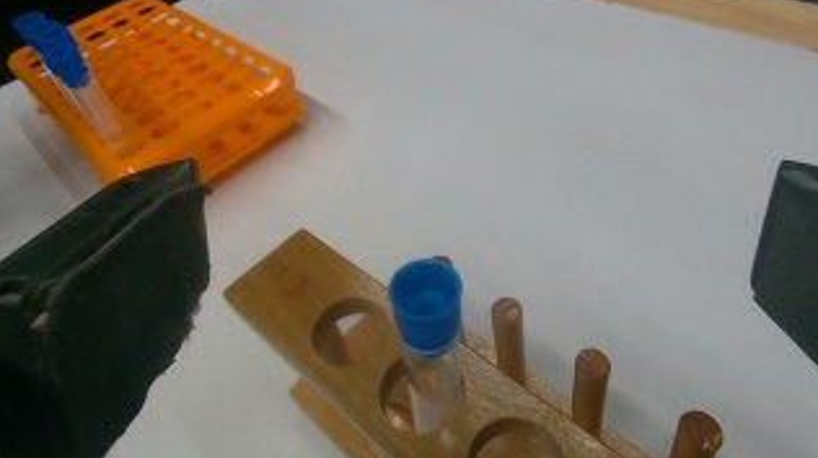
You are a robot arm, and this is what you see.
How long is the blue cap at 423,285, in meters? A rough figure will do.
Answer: Approximately 0.02 meters.
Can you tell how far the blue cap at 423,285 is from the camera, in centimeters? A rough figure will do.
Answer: Approximately 13 centimeters.
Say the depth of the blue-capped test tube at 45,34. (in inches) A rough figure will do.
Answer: Approximately 11 inches.
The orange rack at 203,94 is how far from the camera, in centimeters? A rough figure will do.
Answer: Approximately 35 centimeters.
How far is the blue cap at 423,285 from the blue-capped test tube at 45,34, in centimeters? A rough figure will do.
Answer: Approximately 27 centimeters.
